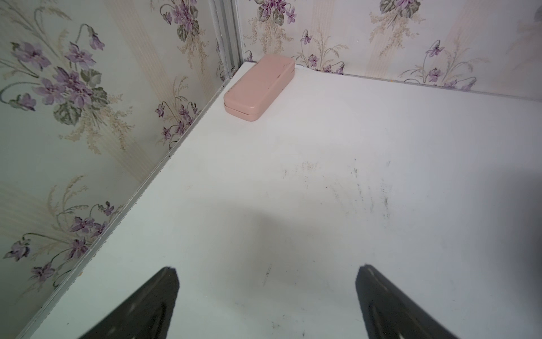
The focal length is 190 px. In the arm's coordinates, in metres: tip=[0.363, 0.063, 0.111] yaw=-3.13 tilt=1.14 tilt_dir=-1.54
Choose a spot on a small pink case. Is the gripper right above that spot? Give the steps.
Small pink case: at (258, 87)
Going straight down, the gripper lands at: (274, 299)
Offset right in the picture ≈ -0.018 m
Offset up in the picture ≈ 0.283 m
Picture right, in the arm's axes = (cos(yaw), sin(yaw)) = (cos(-3.13), sin(-3.13)) = (-1.000, -0.012)
Picture up, in the arm's axes = (-sin(yaw), cos(yaw)) = (0.012, -1.000)
Move = offset right * picture right + offset up * picture up = -0.018 * (-1.000, -0.012) + 0.283 * (0.012, -1.000) = (0.021, -0.283) m
New position = tip + move = (0.363, 0.063) + (0.021, -0.283) = (0.384, -0.220) m
Distance to move = sqrt(0.021^2 + (-0.283)^2) = 0.284 m
Lined up (within 0.02 m)? 0.284 >= 0.02, so no
